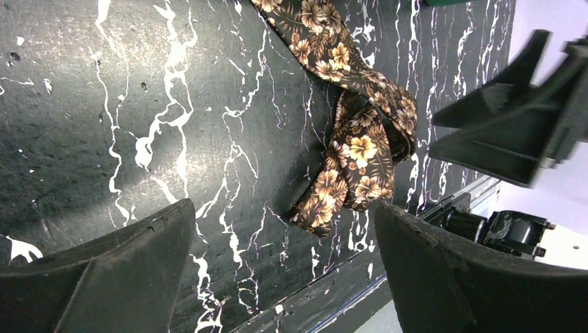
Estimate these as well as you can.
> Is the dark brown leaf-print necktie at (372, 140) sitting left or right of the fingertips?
right
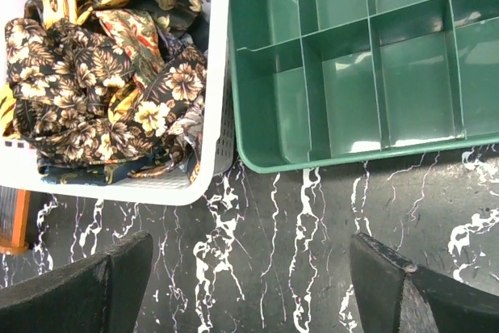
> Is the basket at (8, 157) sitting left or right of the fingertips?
left
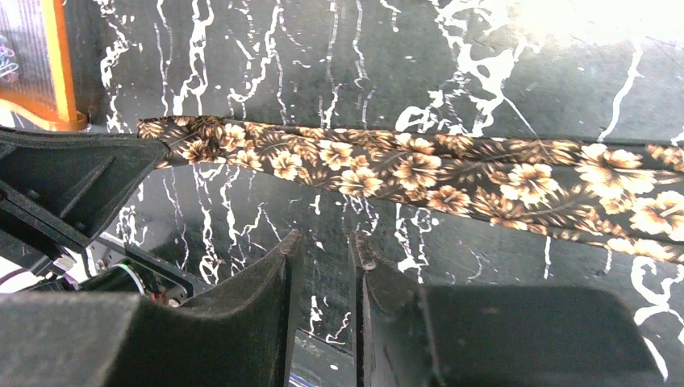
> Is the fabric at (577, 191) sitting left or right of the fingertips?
right
